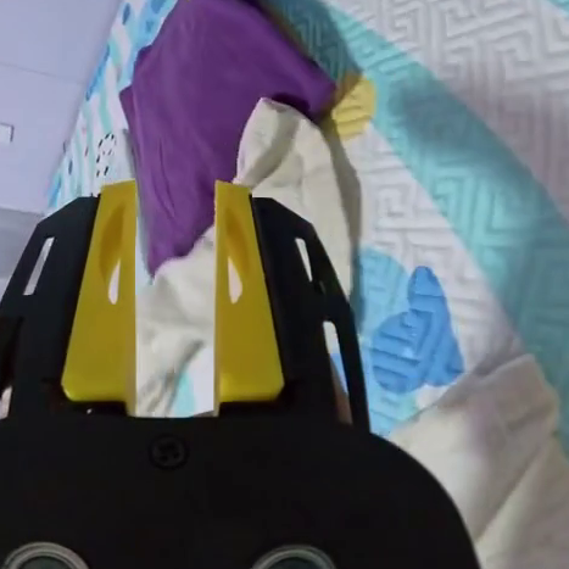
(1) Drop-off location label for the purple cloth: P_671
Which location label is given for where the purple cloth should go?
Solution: P_671
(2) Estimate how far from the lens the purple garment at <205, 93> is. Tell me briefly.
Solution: About 0.254 meters from the camera.
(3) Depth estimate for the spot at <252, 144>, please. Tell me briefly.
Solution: Roughly 0.240 meters.
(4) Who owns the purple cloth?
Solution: The photo can't tell.
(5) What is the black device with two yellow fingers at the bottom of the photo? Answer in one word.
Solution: Gripper
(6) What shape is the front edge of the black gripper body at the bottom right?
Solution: It is a rounded, curved corner.
